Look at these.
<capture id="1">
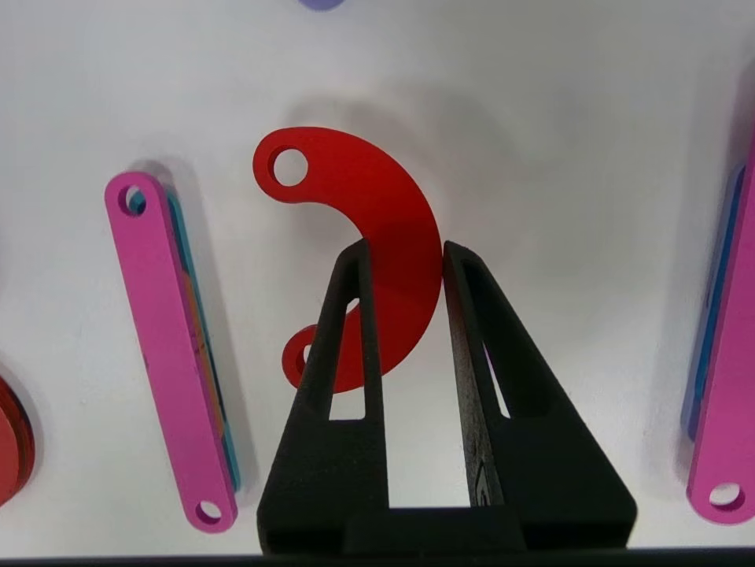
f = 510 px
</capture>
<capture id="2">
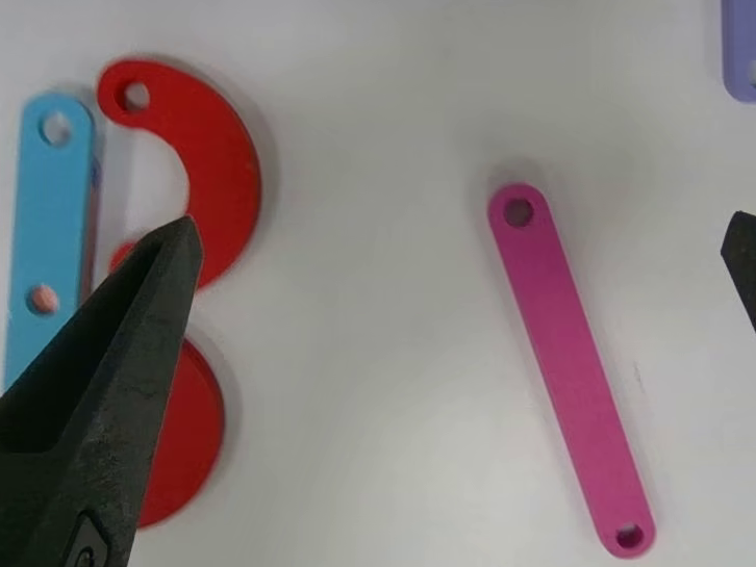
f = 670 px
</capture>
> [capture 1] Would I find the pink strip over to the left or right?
Left
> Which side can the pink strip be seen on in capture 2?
Right
